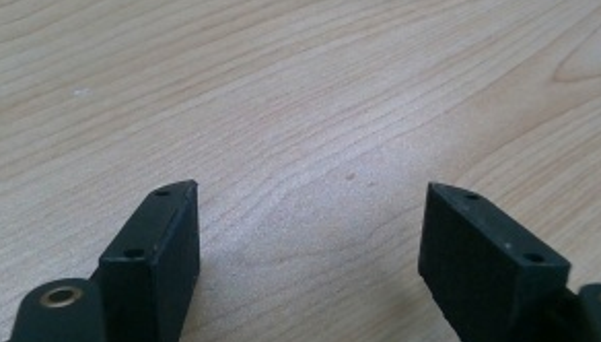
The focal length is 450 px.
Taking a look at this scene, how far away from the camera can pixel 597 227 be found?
13.1 centimetres

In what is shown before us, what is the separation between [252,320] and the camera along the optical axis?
4.10 inches

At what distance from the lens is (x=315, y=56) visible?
0.16 meters

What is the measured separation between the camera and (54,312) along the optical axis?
5.8 centimetres

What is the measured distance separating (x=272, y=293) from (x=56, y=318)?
2.31 inches

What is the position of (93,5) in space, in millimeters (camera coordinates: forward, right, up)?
(158, -75, 60)

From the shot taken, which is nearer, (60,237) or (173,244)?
(173,244)

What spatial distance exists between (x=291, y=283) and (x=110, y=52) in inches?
3.87

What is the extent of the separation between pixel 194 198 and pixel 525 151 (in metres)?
0.11

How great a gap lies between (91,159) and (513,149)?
12.7 centimetres

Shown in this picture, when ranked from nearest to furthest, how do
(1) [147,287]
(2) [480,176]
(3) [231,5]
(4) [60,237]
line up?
(1) [147,287] < (4) [60,237] < (2) [480,176] < (3) [231,5]

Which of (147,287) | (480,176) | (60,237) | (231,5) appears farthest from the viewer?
(231,5)

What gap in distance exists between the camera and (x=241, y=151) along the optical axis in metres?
0.13

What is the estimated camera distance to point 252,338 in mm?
102

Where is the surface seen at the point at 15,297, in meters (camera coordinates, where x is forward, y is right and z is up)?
(0.100, -0.068, -0.030)

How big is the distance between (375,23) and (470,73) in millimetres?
38

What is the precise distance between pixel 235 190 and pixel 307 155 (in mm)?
24

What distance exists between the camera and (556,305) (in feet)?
0.23

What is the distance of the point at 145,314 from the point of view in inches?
2.61

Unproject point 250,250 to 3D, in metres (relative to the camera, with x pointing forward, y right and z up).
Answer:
(0.114, -0.013, -0.020)

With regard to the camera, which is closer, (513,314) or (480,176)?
(513,314)

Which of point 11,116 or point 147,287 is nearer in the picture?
point 147,287

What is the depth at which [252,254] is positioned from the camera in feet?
0.37
